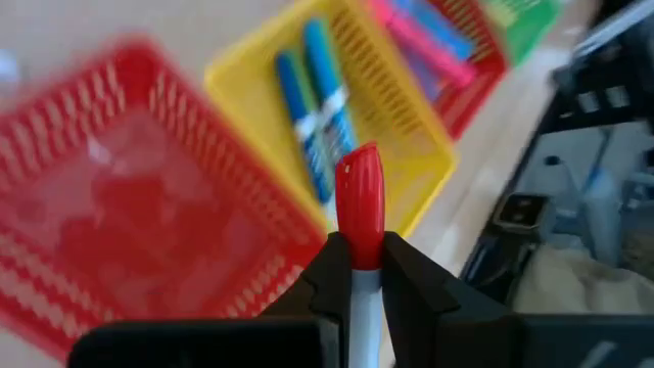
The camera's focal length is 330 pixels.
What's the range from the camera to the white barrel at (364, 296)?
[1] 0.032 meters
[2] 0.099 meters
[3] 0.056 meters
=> 2
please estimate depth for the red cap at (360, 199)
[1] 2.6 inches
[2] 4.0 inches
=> 2
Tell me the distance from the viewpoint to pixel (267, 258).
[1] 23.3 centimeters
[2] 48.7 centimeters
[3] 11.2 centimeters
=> 1
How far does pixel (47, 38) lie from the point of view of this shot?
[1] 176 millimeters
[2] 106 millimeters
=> 1
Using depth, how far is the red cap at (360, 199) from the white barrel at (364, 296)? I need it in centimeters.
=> 2.9 centimeters
